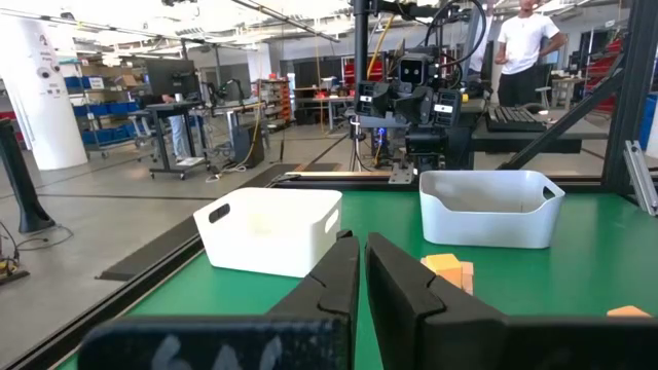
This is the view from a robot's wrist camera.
Kindly provide the distance between the surface at <609, 225> and the surface at <567, 208>.
Options: 1.9 centimetres | 4.0 centimetres | 8.3 centimetres
8.3 centimetres
Which object lies further away from the lens, the surface at <609, 225> or the surface at <413, 283>?
Options: the surface at <413, 283> | the surface at <609, 225>
the surface at <609, 225>
Is the surface at <567, 208> further back in the scene than the surface at <587, 265>?
Options: No | Yes
Yes
How far is the surface at <382, 85> from where the picture was taken?
Options: 56.9 centimetres | 91.2 centimetres | 234.5 centimetres | 146.2 centimetres
56.9 centimetres
Tell me if the surface at <31, 227> is beyond 100 centimetres from the camera.
Options: Yes | No
Yes
Under 400 centimetres from the camera, the surface at <198, 36>?
Options: No | Yes
No
